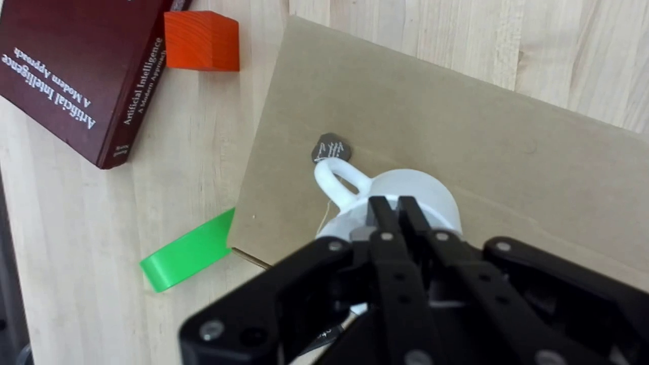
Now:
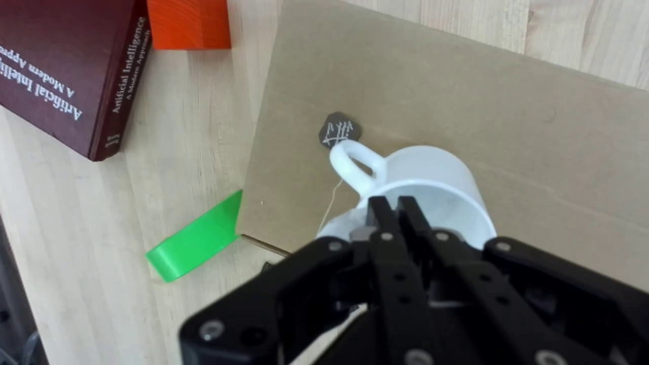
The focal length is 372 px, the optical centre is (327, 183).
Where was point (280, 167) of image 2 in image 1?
[273, 183]
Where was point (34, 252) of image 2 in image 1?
[35, 255]
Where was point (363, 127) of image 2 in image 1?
[354, 149]
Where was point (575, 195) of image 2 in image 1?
[557, 227]
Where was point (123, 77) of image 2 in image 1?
[137, 91]
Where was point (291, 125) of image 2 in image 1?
[286, 144]
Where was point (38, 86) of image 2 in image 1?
[58, 95]
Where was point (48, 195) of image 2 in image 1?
[56, 200]
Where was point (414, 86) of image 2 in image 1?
[403, 112]
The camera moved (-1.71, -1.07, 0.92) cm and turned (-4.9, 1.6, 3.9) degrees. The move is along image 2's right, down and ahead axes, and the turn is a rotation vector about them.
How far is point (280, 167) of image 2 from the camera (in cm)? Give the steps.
Match in image 1: (273, 183)
Lens distortion: small
Corrected for the turn = (273, 183) rotated by (4.9, -1.6, -3.9) degrees = (261, 155)
Disparity in x = 261 - 280 = -19 px
Pixels from centre = 261 - 327 = -66 px
Depth = (focal length · move right - pixels from centre · move ahead) / disparity = (372 · (-1.71) - (-66) · 0.92) / (-19) = (-636.12 - (-60.72)) / (-19) = -575.4 / (-19) = 30.3 cm
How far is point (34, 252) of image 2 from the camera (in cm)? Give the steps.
Match in image 1: (35, 255)
Lens distortion: small
Corrected for the turn = (35, 255) rotated by (4.9, -1.6, -3.9) degrees = (27, 244)
Disparity in y = 244 - 252 = -8 px, too small to triangulate
Depth ≈ 53.4 cm
